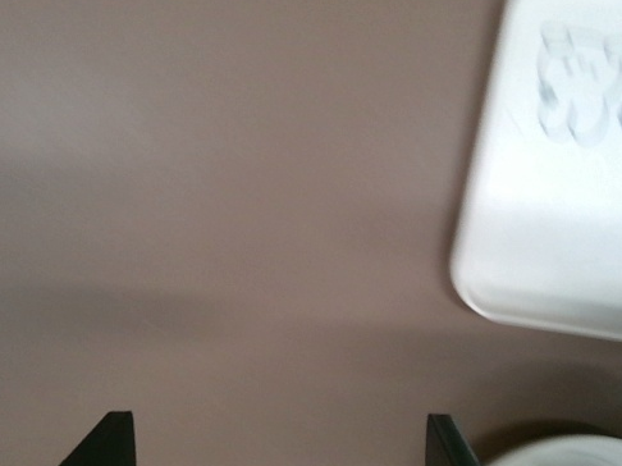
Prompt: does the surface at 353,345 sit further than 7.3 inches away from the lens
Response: Yes

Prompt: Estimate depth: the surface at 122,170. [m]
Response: 0.308

